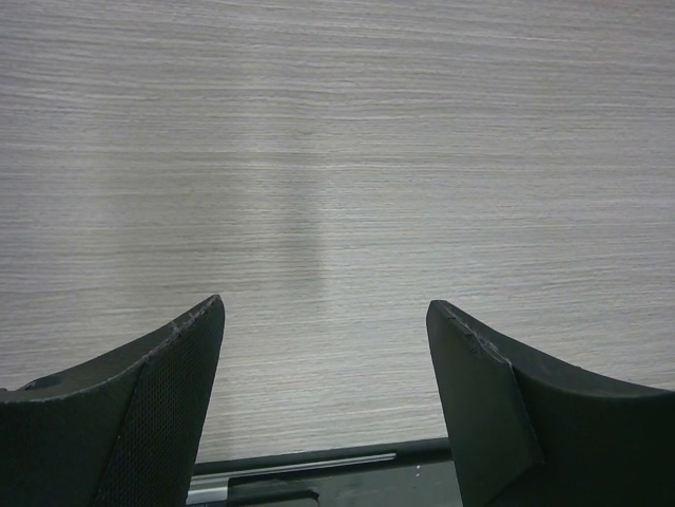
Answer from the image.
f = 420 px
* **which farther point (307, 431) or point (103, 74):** Point (307, 431).
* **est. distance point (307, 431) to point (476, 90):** 30.3 cm.
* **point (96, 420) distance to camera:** 6.7 cm.
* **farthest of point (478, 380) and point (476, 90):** Point (476, 90).
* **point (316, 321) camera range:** 31.9 cm.
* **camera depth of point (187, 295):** 30.0 cm.
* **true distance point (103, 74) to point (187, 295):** 16.2 cm.
